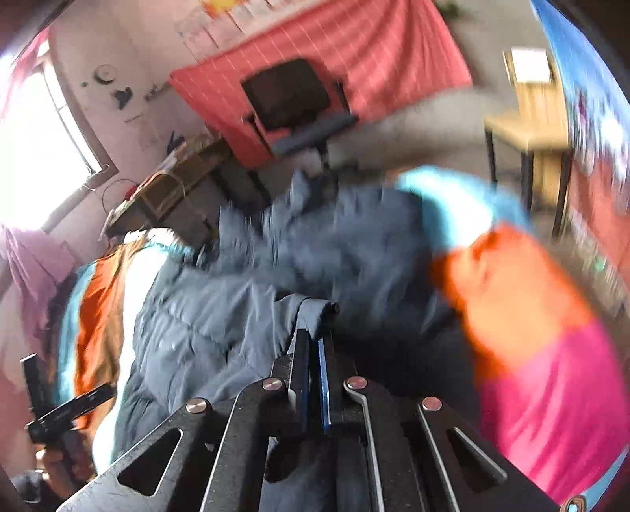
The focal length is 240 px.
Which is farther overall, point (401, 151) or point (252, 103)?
point (401, 151)

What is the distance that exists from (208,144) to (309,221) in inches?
50.15

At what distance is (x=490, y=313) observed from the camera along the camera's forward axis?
0.623 ft

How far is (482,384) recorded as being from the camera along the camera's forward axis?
15.6 centimetres

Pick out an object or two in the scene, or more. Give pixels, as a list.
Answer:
- window (43, 134)

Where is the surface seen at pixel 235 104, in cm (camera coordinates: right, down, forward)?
(-52.6, -116.5, 131.3)

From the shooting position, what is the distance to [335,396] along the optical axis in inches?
2.92

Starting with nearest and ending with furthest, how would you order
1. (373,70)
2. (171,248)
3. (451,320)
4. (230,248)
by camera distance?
(451,320) < (230,248) < (171,248) < (373,70)

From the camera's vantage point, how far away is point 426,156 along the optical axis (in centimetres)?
142.7

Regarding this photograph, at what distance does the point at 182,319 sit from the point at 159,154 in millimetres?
1600

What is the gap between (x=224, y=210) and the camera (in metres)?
0.481

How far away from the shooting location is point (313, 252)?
35.4 cm

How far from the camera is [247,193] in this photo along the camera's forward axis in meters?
1.917

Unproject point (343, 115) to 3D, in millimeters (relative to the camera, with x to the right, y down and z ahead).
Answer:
(170, -832, 1074)

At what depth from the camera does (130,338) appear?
17.10 inches

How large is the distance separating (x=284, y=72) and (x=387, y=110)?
0.725m

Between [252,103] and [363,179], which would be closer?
[252,103]

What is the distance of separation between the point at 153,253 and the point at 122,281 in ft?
0.427
